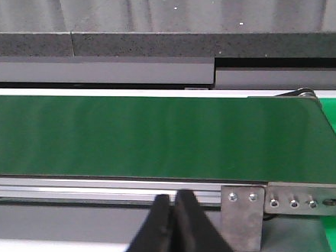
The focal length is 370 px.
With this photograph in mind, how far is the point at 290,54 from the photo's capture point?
1.794 feet

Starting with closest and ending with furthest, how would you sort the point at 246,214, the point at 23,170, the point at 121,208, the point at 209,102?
the point at 246,214 < the point at 23,170 < the point at 121,208 < the point at 209,102

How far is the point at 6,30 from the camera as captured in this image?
0.59m

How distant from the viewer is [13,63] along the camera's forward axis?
2.029 ft

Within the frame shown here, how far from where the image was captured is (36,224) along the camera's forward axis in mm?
360

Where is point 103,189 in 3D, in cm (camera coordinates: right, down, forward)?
(-5.3, 5.1, 30.8)

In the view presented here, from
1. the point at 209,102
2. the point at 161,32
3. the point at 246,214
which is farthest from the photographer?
the point at 161,32

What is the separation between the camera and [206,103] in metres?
0.40

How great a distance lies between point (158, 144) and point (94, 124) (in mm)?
77

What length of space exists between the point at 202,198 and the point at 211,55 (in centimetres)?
31.3

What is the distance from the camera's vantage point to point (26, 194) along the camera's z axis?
1.049 ft

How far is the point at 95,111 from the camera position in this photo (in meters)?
0.40

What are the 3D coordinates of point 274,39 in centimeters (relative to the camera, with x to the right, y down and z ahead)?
(15.5, -12.6, 54.0)

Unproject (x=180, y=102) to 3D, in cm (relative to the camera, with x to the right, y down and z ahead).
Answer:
(1.4, -2.6, 40.9)

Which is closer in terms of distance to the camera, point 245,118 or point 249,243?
point 249,243

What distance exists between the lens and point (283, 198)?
283mm

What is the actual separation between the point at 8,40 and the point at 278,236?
1.586 ft

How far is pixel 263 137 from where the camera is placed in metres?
0.34

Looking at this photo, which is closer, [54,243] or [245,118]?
[54,243]

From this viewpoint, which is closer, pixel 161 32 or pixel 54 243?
pixel 54 243

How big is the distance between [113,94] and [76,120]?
21.9 cm

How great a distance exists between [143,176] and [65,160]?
0.07 meters
